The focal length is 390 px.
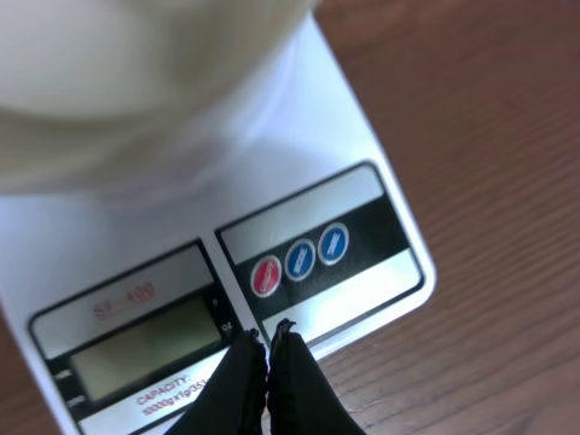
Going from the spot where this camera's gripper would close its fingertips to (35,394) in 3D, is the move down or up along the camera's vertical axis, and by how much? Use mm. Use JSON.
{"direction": "down", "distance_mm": 36}

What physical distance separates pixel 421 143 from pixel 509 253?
0.207 ft

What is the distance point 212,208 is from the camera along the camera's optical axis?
145 mm

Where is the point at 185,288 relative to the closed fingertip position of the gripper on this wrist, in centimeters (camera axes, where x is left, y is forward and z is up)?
(3.3, 4.7, 0.8)

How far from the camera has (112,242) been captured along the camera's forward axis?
13.8cm

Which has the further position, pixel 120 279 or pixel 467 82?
pixel 467 82

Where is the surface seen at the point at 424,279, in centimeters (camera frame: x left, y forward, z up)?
(-5.3, 15.8, -2.5)

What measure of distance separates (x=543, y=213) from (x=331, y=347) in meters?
0.118

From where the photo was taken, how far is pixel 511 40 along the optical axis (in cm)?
19.7

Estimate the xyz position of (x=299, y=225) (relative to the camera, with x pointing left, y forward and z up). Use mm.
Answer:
(-3, 150, -3)

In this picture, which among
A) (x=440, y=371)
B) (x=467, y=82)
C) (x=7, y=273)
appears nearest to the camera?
(x=7, y=273)

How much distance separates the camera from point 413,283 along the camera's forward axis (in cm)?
15.7

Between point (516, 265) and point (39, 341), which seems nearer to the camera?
point (39, 341)

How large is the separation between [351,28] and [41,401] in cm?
21.0

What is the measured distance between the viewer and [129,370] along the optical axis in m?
0.137

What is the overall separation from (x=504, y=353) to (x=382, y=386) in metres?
0.056

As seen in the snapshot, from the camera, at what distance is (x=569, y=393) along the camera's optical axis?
17.4cm

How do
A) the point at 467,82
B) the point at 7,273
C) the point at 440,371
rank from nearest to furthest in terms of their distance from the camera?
the point at 7,273 < the point at 440,371 < the point at 467,82

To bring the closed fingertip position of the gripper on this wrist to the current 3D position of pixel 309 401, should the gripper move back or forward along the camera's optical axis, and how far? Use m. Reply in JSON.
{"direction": "back", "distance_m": 0.033}

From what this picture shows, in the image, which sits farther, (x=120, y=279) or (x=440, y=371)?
(x=440, y=371)

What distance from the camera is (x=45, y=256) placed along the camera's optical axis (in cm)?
13.4

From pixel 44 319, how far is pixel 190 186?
69 mm

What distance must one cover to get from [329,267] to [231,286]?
38 millimetres

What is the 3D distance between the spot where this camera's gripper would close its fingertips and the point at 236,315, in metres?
0.052

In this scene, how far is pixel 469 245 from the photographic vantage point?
17.8 cm

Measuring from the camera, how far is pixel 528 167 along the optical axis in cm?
18.8

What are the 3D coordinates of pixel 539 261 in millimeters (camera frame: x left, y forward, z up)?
(-112, 181, -20)
